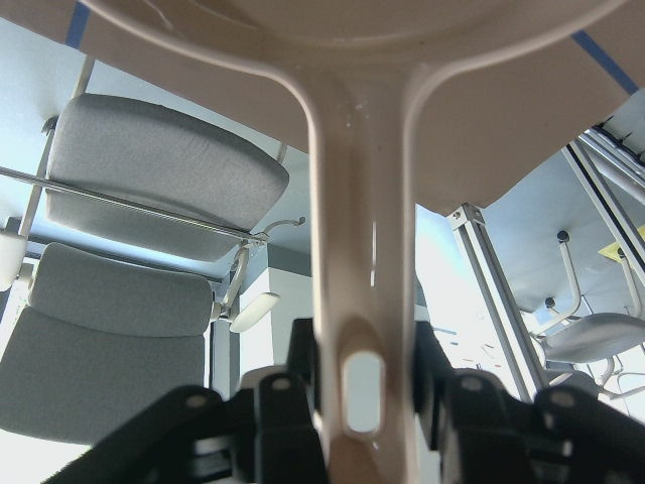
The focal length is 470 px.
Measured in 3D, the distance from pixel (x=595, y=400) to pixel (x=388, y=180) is 8 cm.
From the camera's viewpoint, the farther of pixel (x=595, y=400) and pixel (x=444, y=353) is pixel (x=444, y=353).
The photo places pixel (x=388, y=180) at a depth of 14 cm.
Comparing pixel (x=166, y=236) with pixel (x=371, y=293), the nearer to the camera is pixel (x=371, y=293).
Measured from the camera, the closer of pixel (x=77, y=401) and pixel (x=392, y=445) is pixel (x=392, y=445).
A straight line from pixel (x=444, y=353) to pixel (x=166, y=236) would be 101 cm long.
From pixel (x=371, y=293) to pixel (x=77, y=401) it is 100 cm.
